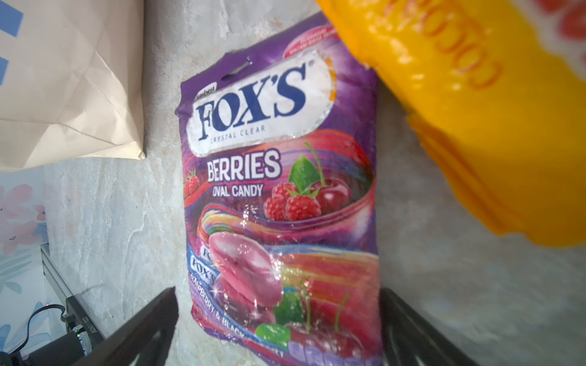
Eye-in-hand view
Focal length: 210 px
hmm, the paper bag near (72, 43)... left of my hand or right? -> Left
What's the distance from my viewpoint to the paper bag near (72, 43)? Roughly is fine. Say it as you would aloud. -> Twelve centimetres
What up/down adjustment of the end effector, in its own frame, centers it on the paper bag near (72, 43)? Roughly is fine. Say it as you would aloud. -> Ten centimetres up
